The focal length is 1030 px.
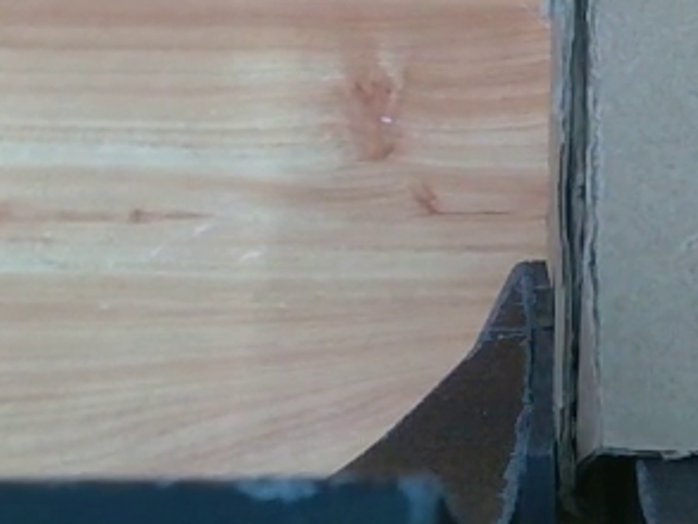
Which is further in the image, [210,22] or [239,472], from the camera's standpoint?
[210,22]

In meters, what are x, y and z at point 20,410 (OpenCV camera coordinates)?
(-0.078, 0.036, 0.283)

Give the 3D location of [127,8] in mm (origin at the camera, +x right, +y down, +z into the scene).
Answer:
(-61, -73, 308)

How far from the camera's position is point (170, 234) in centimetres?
28.9

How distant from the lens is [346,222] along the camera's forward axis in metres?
0.28

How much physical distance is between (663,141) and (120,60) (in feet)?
0.78

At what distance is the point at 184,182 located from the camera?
293 mm

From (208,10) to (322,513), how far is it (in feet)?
0.93

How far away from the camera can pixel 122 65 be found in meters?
0.30

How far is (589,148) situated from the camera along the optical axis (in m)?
0.09

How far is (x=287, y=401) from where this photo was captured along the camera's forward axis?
0.27 m

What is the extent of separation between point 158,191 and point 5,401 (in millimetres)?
63

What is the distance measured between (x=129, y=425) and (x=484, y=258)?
9.7cm

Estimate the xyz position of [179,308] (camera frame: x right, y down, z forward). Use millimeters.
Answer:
(-41, 11, 284)

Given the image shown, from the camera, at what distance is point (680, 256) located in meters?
0.09

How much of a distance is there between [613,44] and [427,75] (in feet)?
0.65

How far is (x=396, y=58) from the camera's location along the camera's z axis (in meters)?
0.29

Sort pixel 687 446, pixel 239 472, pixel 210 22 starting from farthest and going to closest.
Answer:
pixel 210 22 → pixel 239 472 → pixel 687 446

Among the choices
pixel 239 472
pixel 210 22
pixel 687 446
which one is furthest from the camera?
pixel 210 22

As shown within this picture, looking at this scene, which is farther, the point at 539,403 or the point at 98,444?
the point at 98,444

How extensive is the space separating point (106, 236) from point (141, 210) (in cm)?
1.1

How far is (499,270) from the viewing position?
274mm
